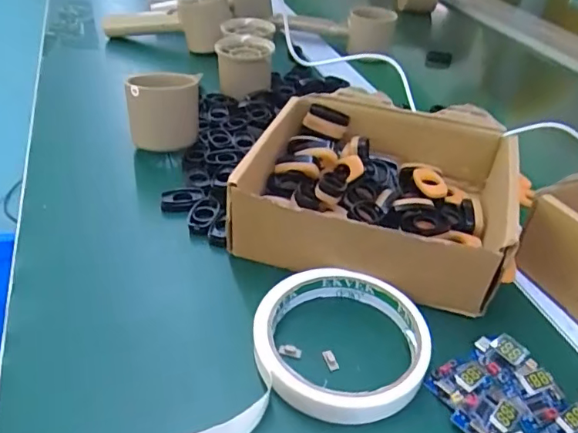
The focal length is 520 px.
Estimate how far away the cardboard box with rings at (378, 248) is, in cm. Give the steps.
Edges: (227, 201), (518, 201)
Physical size ≈ 19.9 cm
Apparent size = 518 - 227 = 291 px
Depth = focal length * physical size / apparent size = 520 * 19.9 / 291 = 35.6 cm
